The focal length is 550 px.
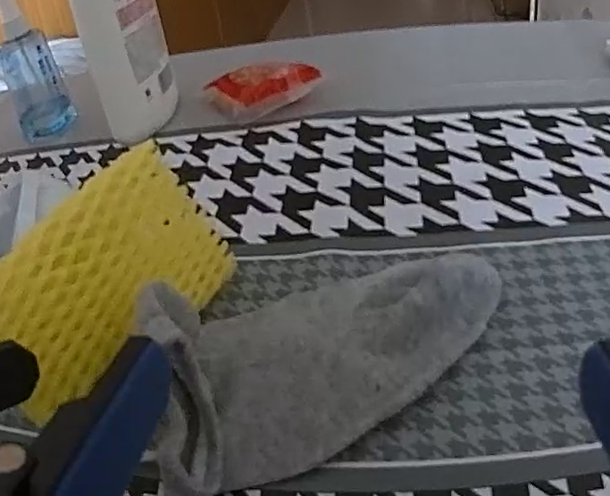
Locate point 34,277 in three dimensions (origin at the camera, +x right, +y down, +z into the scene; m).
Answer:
(-0.095, 0.012, 0.175)

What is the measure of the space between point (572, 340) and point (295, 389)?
0.345 ft

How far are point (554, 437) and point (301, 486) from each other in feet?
0.28

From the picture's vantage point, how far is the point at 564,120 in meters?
0.30

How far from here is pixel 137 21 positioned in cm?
33.2

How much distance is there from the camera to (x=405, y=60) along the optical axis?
402 mm

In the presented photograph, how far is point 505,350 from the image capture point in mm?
192

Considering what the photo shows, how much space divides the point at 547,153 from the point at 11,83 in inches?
15.55

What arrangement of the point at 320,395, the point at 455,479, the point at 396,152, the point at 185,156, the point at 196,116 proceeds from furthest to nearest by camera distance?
the point at 196,116, the point at 185,156, the point at 396,152, the point at 320,395, the point at 455,479

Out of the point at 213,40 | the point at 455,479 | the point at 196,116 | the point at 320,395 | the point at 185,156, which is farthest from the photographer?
the point at 213,40

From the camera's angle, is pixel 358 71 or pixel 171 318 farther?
pixel 358 71

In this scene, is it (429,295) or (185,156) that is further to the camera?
(185,156)

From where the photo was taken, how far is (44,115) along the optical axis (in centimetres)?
40.4

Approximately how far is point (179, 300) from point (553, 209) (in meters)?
0.18

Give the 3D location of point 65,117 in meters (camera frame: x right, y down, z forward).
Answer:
(-0.203, -0.103, 0.419)

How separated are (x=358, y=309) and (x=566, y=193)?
127 millimetres

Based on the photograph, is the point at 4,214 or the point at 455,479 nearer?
the point at 455,479

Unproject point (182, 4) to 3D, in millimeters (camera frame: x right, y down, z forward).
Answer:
(-428, -795, 1672)

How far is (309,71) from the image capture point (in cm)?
35.6

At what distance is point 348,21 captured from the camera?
107.12 inches

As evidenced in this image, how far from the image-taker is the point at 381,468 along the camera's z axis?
6.58 inches

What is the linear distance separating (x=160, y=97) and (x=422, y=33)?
230 mm

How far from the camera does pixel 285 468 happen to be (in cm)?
17.2
